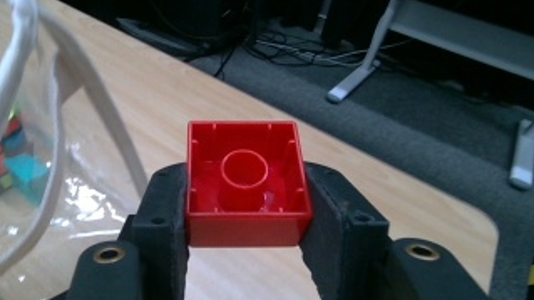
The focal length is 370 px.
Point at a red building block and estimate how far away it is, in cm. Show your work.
Pixel: (251, 168)
Opposite edges: (248, 123), (248, 245)
Apparent span = 245 - 123 = 122 px
Physical span ~ 3.4 cm
Distance from the camera = focal length * physical span / apparent span = 370 * 3.4 / 122 = 10.3 cm
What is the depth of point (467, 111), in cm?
170.2
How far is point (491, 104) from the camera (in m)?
1.77
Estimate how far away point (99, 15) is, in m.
1.62
